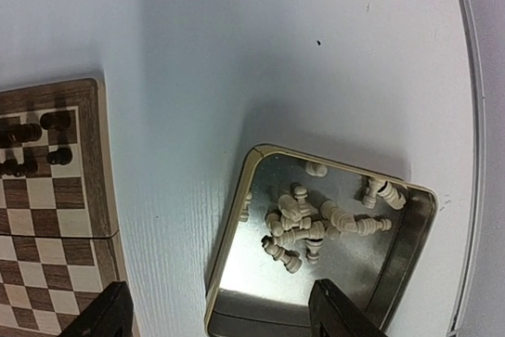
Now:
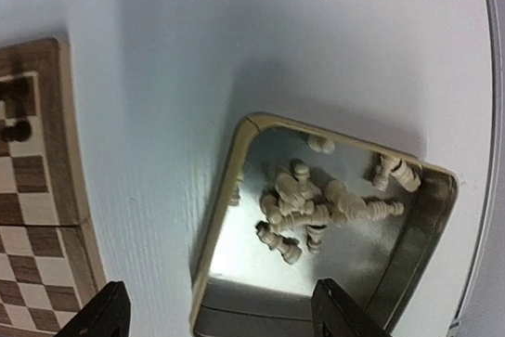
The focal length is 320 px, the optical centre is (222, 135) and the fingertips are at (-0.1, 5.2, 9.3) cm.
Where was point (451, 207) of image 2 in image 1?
[432, 220]
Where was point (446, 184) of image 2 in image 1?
[428, 201]
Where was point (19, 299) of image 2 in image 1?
[49, 305]
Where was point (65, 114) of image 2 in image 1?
[101, 143]
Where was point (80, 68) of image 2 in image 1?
[113, 104]
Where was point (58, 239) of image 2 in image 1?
[91, 250]
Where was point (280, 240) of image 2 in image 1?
[283, 252]
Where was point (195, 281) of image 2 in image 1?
[209, 289]
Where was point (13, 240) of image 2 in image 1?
[48, 251]
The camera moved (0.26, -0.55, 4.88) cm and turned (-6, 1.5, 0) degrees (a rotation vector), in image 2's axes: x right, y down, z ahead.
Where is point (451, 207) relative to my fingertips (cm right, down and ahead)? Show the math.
In image 1: (432, 220)
Lens distortion: too large to triangulate
Estimated depth ≈ 20.5 cm
Right of the camera ≈ 18.2 cm
Down from the camera ≈ 5.7 cm
Offset = (right, down, depth) - fingertips = (18.2, 5.7, 20.5) - (-0.1, 5.2, 9.3) = (18.3, 0.5, 11.2) cm
Between the fingers? no
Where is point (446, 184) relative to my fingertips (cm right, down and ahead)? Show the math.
In image 1: (428, 201)
Lens distortion: too large to triangulate
Estimated depth ≈ 21.6 cm
Right of the camera ≈ 18.4 cm
Down from the camera ≈ 4.0 cm
Offset = (right, down, depth) - fingertips = (18.4, 4.0, 21.6) - (-0.1, 5.2, 9.3) = (18.5, -1.2, 12.3) cm
Between the fingers? no
